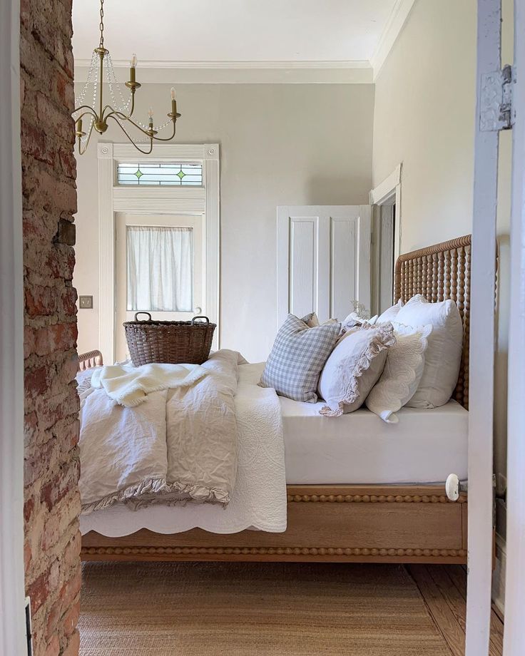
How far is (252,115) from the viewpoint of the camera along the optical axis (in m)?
4.86

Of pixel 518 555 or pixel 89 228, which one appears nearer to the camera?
pixel 518 555

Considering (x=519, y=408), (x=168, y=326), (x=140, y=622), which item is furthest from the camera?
(x=168, y=326)

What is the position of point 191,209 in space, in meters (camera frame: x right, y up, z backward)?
(-0.65, 1.09, -4.93)

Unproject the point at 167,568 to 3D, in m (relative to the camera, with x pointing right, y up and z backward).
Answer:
(-0.40, -1.01, -2.25)

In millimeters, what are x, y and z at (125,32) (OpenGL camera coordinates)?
(-1063, 2289, -4160)

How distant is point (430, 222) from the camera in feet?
10.2

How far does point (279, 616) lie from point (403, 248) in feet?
8.57

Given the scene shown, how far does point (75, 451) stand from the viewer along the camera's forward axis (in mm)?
1119

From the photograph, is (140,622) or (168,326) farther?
(168,326)

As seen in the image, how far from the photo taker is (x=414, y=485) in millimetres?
2021

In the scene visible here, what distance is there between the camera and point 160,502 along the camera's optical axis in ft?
6.34

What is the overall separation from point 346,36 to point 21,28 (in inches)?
157

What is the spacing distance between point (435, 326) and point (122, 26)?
342cm

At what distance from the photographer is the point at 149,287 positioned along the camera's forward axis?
5.03 meters

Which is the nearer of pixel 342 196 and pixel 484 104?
pixel 484 104

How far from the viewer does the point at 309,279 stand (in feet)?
15.6

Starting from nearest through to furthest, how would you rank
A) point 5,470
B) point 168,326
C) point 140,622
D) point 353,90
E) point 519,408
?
point 5,470 < point 519,408 < point 140,622 < point 168,326 < point 353,90

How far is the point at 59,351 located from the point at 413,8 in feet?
11.5

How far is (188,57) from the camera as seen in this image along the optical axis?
15.3 ft

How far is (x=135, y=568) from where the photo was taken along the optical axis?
2.25m

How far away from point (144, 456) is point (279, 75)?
159 inches

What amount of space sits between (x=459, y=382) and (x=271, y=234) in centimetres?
296
